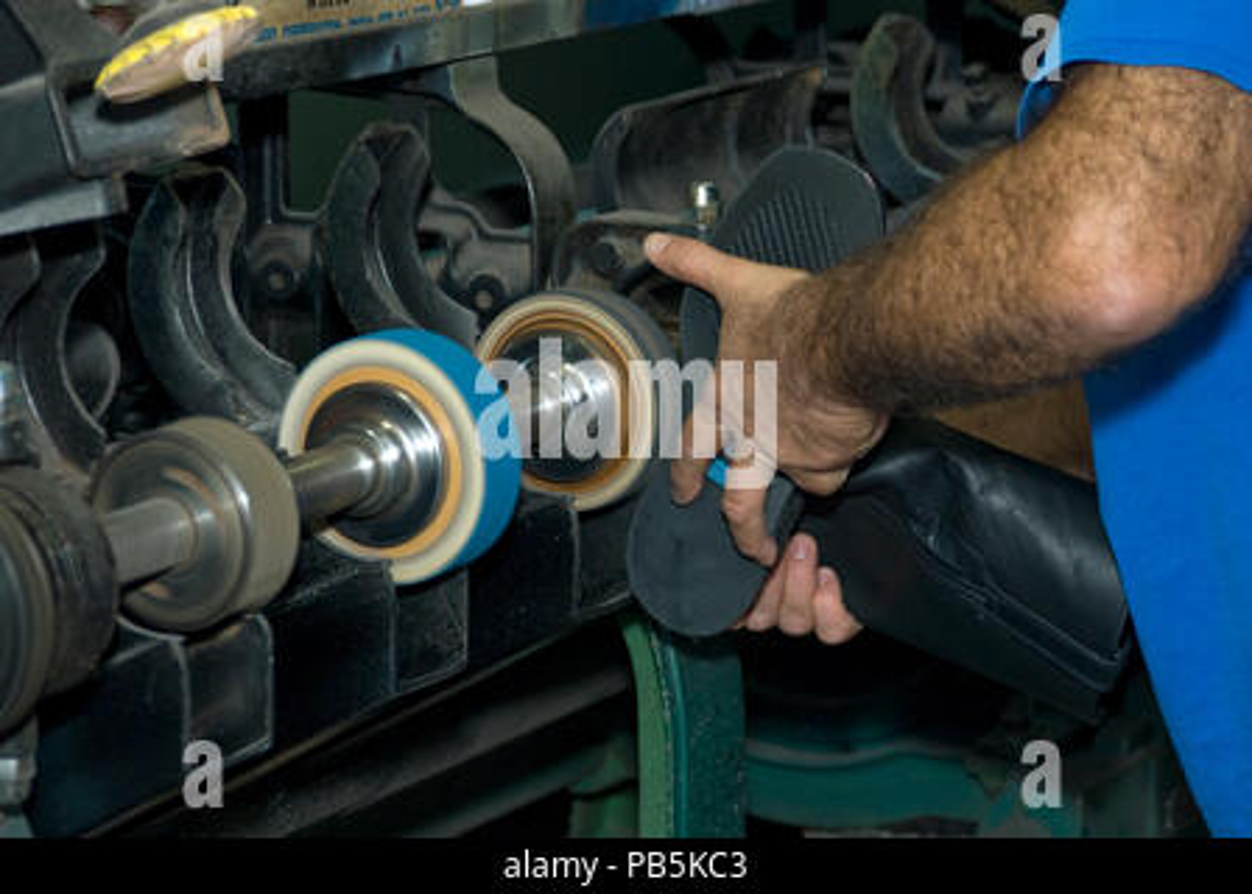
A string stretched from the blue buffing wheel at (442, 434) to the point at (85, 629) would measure 0.28 m.
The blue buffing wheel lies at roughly 1.44 m from the camera.
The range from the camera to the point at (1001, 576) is 1.57 m.
